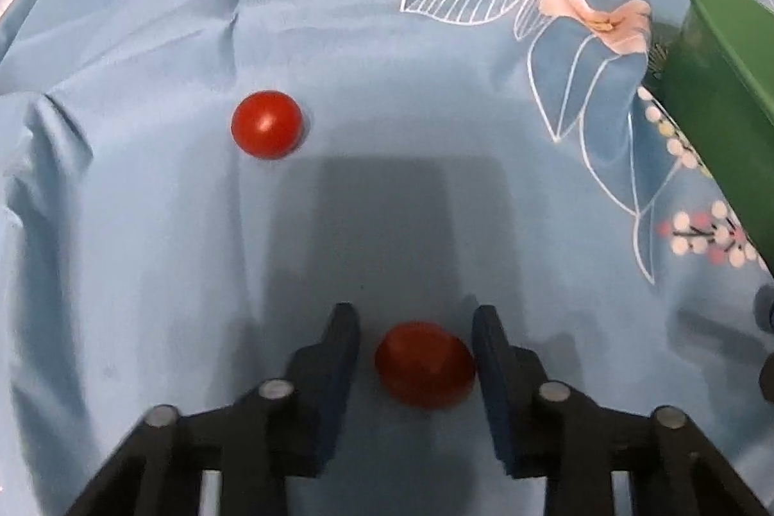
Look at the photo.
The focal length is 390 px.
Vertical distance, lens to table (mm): 127
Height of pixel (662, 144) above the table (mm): 27
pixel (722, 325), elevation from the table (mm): 18
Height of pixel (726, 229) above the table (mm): 32
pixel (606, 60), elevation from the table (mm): 30
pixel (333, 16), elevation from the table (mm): 20
